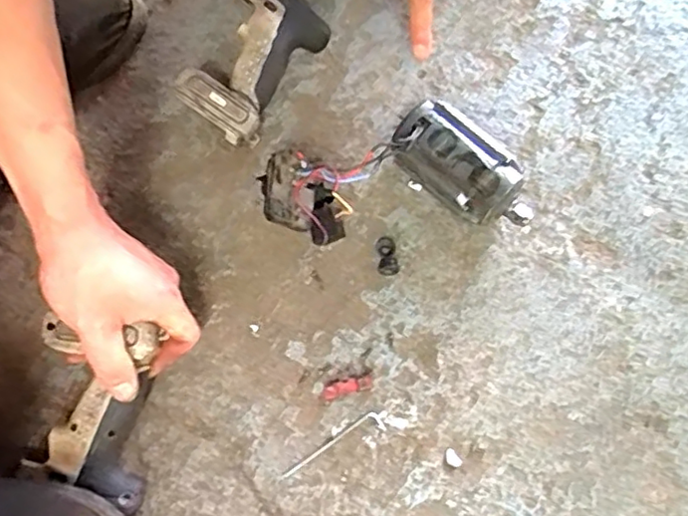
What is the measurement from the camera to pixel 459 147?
0.517 metres

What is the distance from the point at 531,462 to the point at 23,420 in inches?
16.21

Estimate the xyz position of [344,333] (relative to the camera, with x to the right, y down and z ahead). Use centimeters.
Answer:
(0.1, 6.4, 53.0)

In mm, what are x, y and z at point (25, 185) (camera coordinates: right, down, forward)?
(-206, -47, 416)

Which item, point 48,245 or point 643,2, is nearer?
point 48,245

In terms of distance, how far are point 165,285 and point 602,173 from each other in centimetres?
41.0

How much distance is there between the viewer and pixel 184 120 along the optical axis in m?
0.602

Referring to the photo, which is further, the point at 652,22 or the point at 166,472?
the point at 652,22

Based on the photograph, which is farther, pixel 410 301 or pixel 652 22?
pixel 652 22

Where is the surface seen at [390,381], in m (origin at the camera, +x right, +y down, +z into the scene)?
(0.040, 0.103, 0.517)

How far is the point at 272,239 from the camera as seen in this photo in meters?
0.558

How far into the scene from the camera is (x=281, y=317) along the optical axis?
0.539m

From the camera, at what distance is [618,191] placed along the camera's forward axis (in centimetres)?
57.1

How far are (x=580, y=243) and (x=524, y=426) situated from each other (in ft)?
0.581

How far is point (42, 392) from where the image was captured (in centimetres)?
52.0

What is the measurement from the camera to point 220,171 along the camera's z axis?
584mm

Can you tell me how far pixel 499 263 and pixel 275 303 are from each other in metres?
0.203

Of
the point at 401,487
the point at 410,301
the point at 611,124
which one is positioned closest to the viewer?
the point at 401,487

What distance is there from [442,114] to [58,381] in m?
0.390

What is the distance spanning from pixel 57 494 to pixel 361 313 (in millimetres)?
262

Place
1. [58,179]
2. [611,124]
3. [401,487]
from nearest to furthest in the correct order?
[58,179] < [401,487] < [611,124]

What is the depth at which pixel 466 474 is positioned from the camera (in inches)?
19.36

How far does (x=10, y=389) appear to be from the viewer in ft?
1.715
